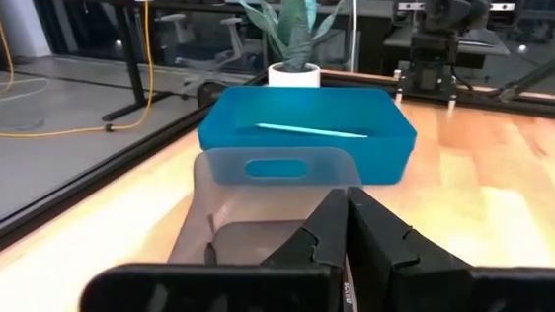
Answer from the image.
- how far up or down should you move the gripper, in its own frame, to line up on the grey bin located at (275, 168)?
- Down 0.074 metres.
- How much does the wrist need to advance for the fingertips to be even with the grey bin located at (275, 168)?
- 0.197 metres.
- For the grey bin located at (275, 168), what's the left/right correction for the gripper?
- Left 0.053 metres.
